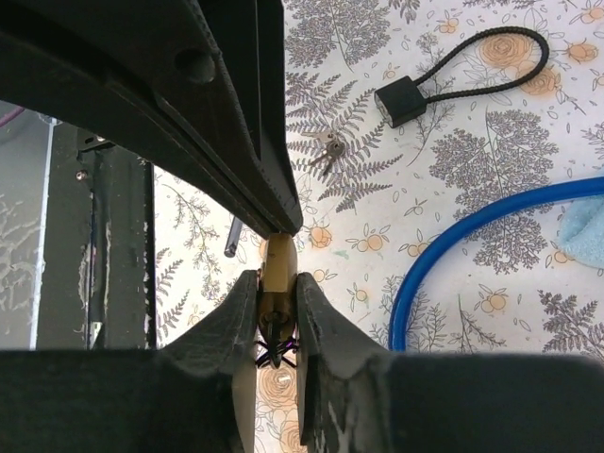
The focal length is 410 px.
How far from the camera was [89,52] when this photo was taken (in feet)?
0.244

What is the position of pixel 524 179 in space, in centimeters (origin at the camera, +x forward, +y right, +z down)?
(31.1, 16.5, -3.5)

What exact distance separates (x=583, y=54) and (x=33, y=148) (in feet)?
1.797

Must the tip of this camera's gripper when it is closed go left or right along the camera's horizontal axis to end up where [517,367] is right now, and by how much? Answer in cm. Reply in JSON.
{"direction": "right", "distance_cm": 2.7}

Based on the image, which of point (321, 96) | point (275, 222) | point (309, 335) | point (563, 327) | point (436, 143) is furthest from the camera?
point (321, 96)

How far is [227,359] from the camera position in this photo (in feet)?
0.234

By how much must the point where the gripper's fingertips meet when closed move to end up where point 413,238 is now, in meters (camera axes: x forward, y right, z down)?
(0.168, 0.094, -0.011)

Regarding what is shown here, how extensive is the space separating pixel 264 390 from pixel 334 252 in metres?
0.119

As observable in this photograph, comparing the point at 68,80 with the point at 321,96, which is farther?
the point at 321,96

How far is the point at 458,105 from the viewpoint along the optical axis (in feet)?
1.127

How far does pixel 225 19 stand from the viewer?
113 millimetres

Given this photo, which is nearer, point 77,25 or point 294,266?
point 77,25

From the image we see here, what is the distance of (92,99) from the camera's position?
82 mm

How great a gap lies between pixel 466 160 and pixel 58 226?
39.0cm

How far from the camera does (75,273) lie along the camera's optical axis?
1.248 feet

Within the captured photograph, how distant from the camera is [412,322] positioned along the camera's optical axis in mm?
298

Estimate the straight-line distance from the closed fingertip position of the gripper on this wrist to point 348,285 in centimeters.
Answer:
17.6

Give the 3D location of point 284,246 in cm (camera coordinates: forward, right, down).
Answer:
(13.7, -0.6, 0.7)

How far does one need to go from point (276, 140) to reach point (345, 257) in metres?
0.197

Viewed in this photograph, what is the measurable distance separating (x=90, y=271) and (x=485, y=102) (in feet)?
1.253

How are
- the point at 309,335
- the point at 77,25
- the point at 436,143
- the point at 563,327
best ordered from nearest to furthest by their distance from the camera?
the point at 77,25 → the point at 309,335 → the point at 563,327 → the point at 436,143

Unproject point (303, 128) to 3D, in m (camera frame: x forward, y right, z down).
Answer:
(0.374, 0.001, -0.089)

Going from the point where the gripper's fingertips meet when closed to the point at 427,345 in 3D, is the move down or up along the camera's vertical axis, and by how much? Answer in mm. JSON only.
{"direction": "down", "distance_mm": 64}

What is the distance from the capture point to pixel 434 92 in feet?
1.158

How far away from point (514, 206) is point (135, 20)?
0.940ft

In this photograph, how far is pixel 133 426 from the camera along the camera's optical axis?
3.1 centimetres
